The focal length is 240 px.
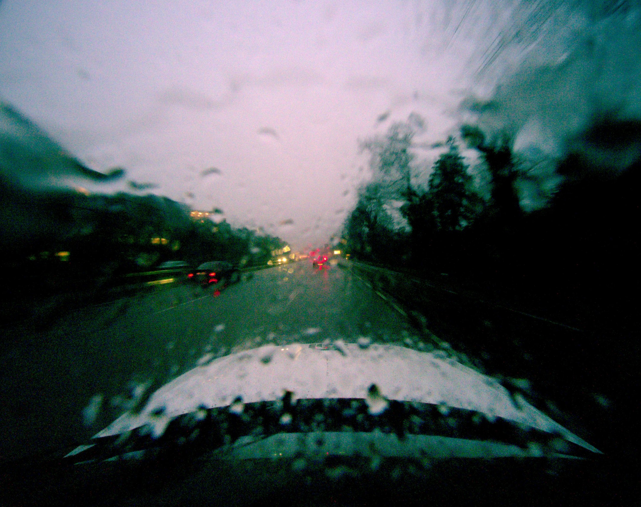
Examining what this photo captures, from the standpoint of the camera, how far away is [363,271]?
1981 centimetres

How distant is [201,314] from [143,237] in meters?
42.8

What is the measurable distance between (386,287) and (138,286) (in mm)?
12788

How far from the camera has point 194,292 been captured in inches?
446

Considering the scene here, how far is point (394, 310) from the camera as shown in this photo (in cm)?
658

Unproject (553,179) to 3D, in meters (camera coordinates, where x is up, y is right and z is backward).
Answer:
(4.65, 14.78, -15.54)

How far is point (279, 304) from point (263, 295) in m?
1.88

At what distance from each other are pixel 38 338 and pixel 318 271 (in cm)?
2190

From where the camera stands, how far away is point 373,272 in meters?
17.9

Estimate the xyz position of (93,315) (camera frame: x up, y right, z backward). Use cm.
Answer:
(-178, -663, -687)

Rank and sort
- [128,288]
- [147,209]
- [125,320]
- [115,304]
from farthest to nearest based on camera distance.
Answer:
1. [147,209]
2. [128,288]
3. [115,304]
4. [125,320]

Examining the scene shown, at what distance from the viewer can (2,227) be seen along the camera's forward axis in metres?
24.3

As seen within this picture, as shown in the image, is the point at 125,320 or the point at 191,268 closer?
the point at 125,320

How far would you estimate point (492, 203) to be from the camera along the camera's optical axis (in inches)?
532

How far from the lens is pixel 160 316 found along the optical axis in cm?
659

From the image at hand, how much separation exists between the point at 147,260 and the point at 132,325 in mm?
40576

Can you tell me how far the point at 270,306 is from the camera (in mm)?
7047

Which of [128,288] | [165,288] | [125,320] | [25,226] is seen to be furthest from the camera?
[25,226]

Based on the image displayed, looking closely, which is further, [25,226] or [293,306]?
[25,226]

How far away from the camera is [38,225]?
23229mm

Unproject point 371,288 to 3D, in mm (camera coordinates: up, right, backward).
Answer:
(-1642, 2100, -10919)

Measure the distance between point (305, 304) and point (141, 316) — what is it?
4.42 m
